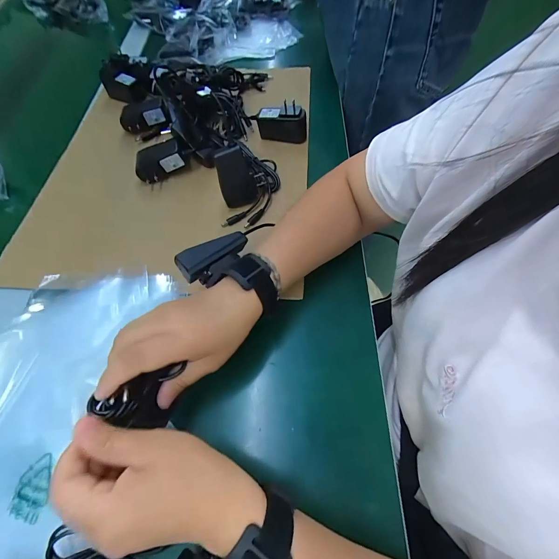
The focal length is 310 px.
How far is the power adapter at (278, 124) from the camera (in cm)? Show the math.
Edge pixels: (250, 117), (306, 117)
Actual span ≈ 8.5 cm
Apparent span = 306 - 250 = 56 px
Distance = focal length * actual span / apparent span = 310 * 8.5 / 56 = 47.1 cm
